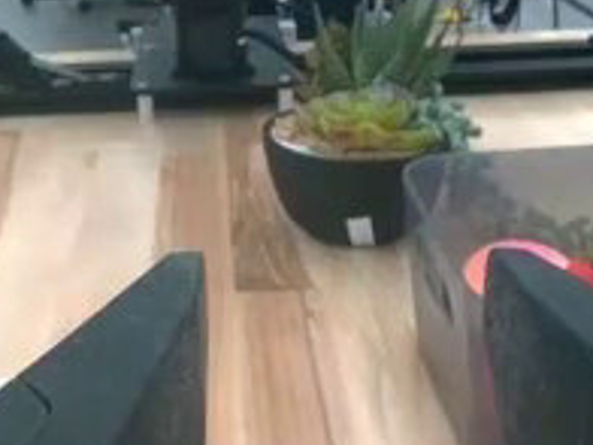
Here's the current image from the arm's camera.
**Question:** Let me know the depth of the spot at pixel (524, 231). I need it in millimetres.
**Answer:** 457 millimetres

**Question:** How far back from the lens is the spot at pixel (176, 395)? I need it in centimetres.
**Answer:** 8.3 centimetres

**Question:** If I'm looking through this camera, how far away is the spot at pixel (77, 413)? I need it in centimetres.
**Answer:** 6.9 centimetres

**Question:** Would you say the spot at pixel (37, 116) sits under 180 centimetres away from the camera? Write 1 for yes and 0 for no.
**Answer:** 1

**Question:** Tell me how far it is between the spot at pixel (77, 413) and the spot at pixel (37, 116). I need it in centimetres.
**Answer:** 70.0 centimetres

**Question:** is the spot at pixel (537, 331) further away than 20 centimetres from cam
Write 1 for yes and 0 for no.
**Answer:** 0

